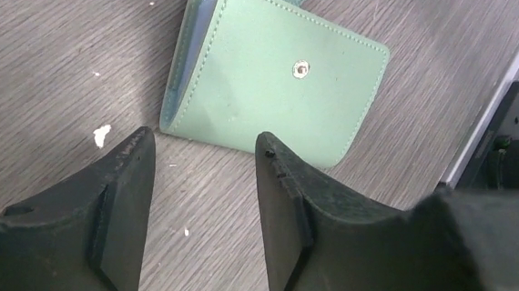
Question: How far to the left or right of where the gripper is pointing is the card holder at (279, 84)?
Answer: Probably 35 millimetres right.

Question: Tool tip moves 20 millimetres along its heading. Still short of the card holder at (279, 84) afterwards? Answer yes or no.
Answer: yes

